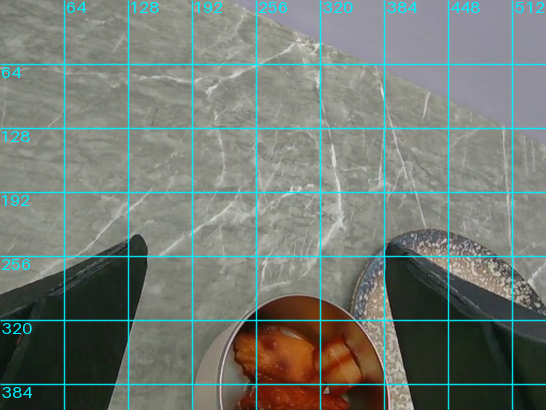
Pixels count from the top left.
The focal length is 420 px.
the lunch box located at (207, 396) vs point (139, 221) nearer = The lunch box located at (207, 396).
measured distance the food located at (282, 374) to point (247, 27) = 0.38 meters.
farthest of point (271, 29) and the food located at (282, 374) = Point (271, 29).
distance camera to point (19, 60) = 0.34 meters.
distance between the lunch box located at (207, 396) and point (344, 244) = 0.20 meters.
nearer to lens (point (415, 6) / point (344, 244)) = Point (344, 244).
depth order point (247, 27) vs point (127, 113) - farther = Point (247, 27).
